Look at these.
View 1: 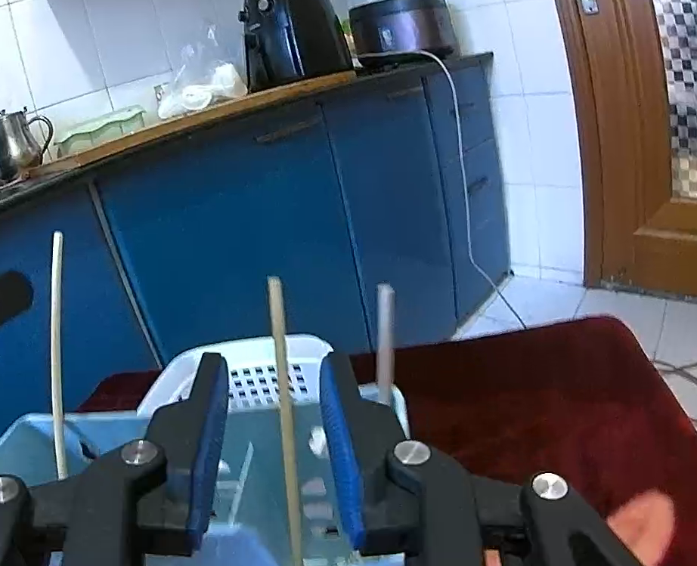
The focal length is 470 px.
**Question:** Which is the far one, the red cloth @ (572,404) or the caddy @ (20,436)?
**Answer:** the red cloth

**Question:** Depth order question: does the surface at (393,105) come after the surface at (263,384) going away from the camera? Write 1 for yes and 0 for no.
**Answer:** 1

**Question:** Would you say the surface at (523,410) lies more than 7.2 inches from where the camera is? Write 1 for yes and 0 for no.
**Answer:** 1

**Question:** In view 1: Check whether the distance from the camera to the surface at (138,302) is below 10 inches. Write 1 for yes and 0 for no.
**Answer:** 0

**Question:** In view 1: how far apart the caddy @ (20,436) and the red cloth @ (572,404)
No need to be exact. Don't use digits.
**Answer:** fourteen inches

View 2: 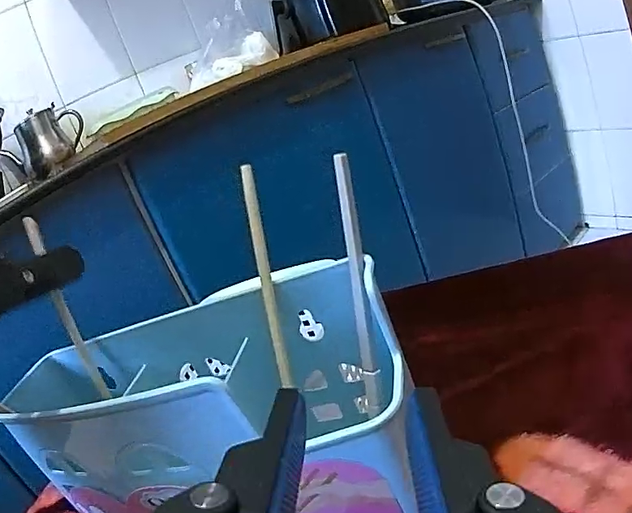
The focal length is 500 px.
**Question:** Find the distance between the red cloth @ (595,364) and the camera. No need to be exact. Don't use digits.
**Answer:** ten inches

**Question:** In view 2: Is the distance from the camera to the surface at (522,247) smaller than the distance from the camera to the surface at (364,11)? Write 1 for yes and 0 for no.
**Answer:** 0

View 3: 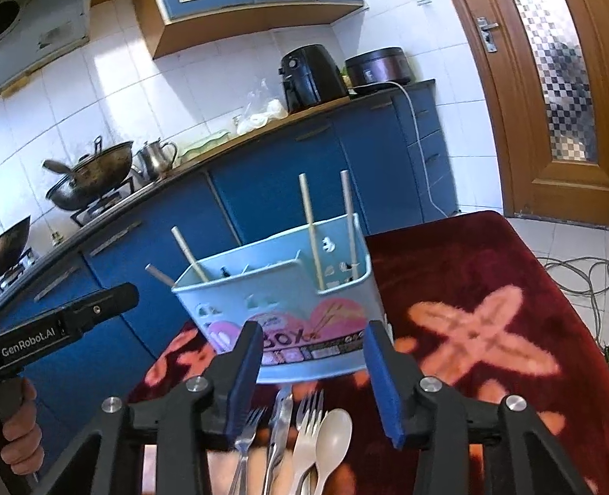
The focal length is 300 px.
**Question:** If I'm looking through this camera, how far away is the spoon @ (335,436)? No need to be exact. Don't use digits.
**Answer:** eight inches

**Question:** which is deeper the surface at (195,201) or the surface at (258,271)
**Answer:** the surface at (195,201)

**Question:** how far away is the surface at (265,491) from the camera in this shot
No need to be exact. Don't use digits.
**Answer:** seven inches

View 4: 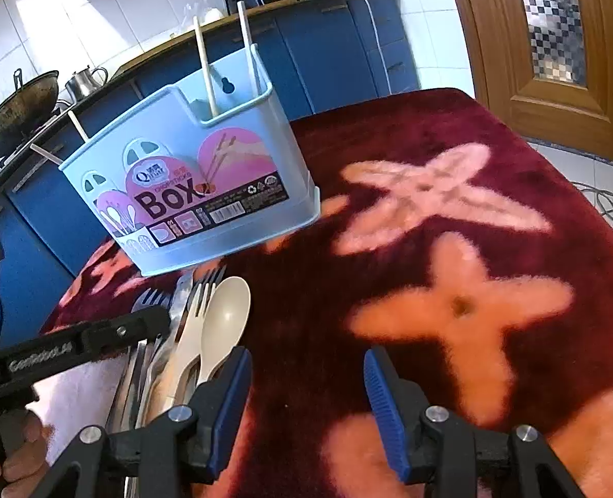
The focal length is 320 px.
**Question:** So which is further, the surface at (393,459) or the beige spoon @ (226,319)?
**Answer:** the beige spoon @ (226,319)

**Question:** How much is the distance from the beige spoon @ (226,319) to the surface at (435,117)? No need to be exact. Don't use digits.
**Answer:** twelve inches

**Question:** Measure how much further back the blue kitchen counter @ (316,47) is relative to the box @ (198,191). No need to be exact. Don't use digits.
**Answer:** twenty-seven inches

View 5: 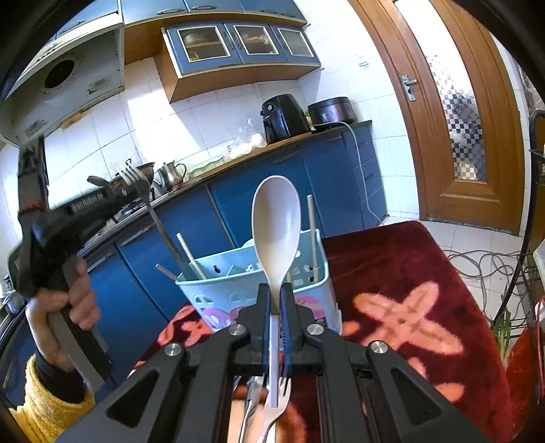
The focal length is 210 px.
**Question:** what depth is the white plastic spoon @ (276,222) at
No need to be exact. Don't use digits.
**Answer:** five inches

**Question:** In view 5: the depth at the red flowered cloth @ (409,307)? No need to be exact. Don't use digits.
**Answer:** nine inches

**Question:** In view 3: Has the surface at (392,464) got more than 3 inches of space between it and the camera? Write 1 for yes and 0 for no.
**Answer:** 1

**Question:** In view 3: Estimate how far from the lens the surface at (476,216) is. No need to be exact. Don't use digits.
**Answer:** seventeen inches

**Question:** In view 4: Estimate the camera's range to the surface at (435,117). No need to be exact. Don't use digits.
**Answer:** twelve inches

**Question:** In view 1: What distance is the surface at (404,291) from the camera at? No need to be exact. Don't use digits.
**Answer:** forty-five inches

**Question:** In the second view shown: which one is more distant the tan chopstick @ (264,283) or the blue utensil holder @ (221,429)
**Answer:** the tan chopstick

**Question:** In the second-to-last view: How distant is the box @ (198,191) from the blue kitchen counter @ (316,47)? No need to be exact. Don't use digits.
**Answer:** thirty-seven inches

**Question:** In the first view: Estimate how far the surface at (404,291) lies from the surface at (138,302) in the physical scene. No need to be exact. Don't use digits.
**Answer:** twenty-six inches

